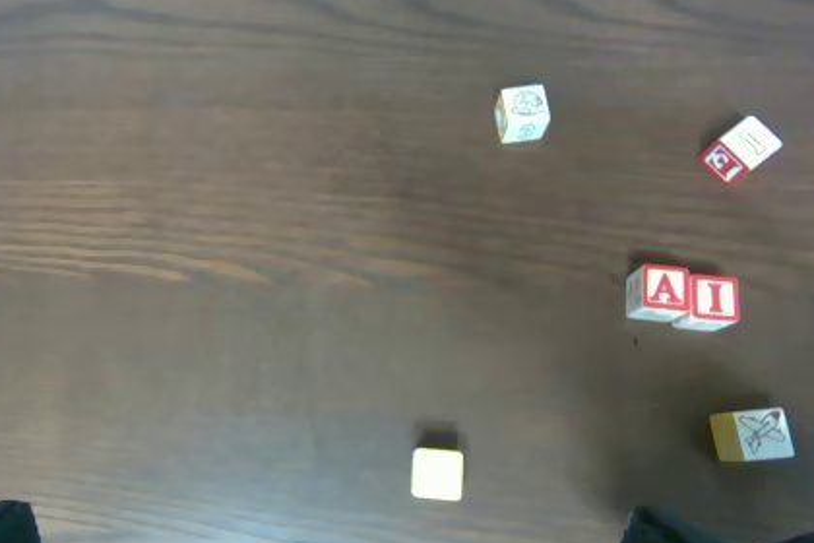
Any idea how wide the pale block at column 437, row 464 is? Round it. Say it as you would aloud.
Answer: Three centimetres.
What's the range from the camera to the red-and-white block at column 737, row 154? Round it. Say it as you would aloud.
Answer: Forty-two centimetres.
